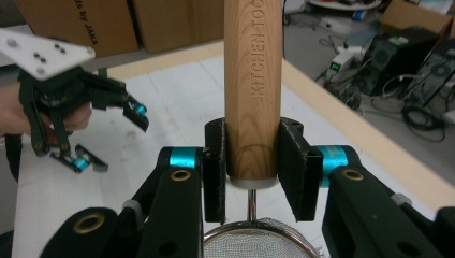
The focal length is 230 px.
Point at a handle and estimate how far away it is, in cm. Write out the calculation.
Position in the image: (253, 29)
Edge pixels: (225, 94), (279, 94)
Apparent size = 279 - 225 = 54 px
Real size ≈ 2.2 cm
Depth = focal length · real size / apparent size = 230 · 2.2 / 54 = 9.4 cm
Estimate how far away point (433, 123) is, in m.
1.436
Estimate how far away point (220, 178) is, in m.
0.078
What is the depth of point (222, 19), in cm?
203.4
